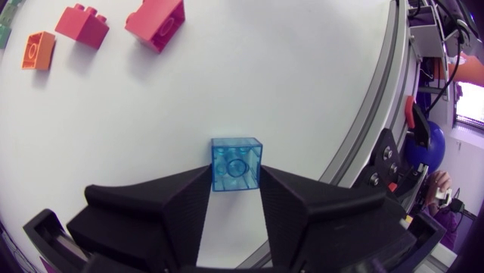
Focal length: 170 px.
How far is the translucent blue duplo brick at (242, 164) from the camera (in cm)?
10.8
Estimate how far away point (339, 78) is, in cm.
14.0
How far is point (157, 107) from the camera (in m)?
0.110
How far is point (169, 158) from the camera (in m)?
0.118
